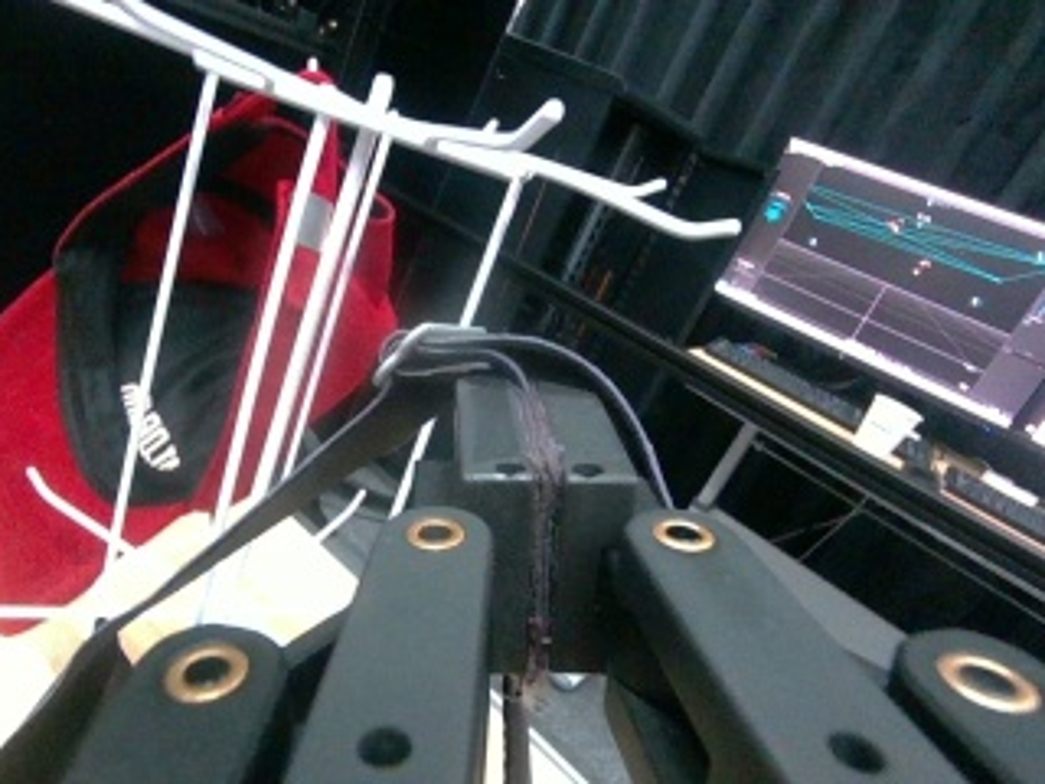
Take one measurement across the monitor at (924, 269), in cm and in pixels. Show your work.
Physical span ~ 34.5 cm
Edges: (876, 372), (959, 198)
Span in pixels = sqrt((959 - 876)**2 + (372 - 198)**2) = 193 px
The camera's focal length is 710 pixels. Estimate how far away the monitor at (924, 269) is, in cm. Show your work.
Distance from the camera = focal length * physical span / span in pixels = 710 * 34.5 / 193 = 126.9 cm
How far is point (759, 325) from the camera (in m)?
1.529
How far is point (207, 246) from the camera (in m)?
0.382
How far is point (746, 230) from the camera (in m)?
1.511
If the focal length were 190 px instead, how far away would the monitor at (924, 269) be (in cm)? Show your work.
Distance from the camera = focal length * physical span / span in pixels = 190 * 34.5 / 193 = 34.0 cm
